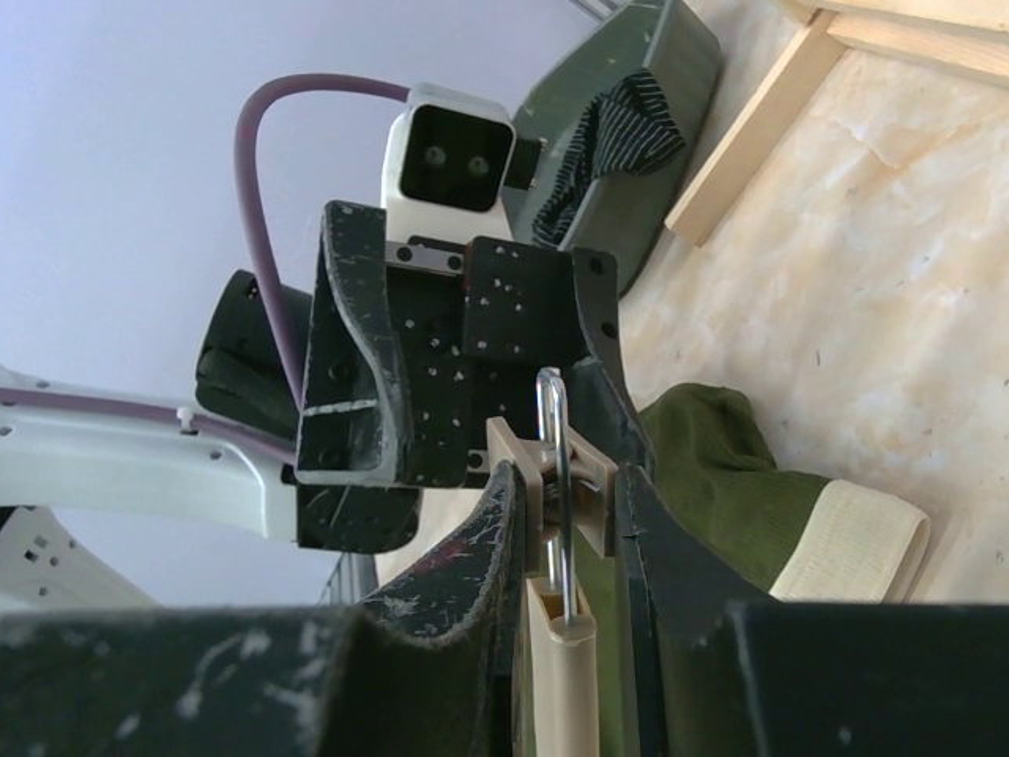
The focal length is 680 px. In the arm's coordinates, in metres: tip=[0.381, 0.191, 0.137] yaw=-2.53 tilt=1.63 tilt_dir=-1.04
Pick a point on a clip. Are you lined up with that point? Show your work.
Clip: pixel (565, 456)
Going straight down, the gripper lands at: (586, 477)
Error right in the picture: about 0.002 m
Error up in the picture: about 0.001 m
Picture right, in the arm's axes = (cos(yaw), sin(yaw)) = (cos(-2.53), sin(-2.53)) = (-0.819, -0.574)
Picture up, in the arm's axes = (-sin(yaw), cos(yaw)) = (0.574, -0.819)
Move = error right * picture right + error up * picture up = 0.002 * (-0.819, -0.574) + 0.001 * (0.574, -0.819) = (-0.001, -0.002) m
Target = tip + move = (0.381, 0.191) + (-0.001, -0.002) = (0.380, 0.189) m
Length of the move = sqrt((-0.001)^2 + (-0.002)^2) = 0.002 m
Lined up (within 0.02 m)? 0.002 < 0.02, so yes
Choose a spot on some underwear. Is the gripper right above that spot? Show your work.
Underwear: pixel (724, 475)
Going straight down, the gripper lands at: (586, 477)
Error right in the picture: about -0.055 m (measured in the arm's xy plane; from this camera angle, the point appears right of the landing spot)
Error up in the picture: about 0.086 m
Picture right, in the arm's axes = (cos(yaw), sin(yaw)) = (cos(-2.53), sin(-2.53)) = (-0.819, -0.574)
Picture up, in the arm's axes = (-sin(yaw), cos(yaw)) = (0.574, -0.819)
Move = error right * picture right + error up * picture up = -0.055 * (-0.819, -0.574) + 0.086 * (0.574, -0.819) = (0.094, -0.039) m
Target = tip + move = (0.381, 0.191) + (0.094, -0.039) = (0.475, 0.152) m
Length of the move = sqrt(0.094^2 + (-0.039)^2) = 0.102 m
Lined up (within 0.02 m)? 0.102 >= 0.02, so no
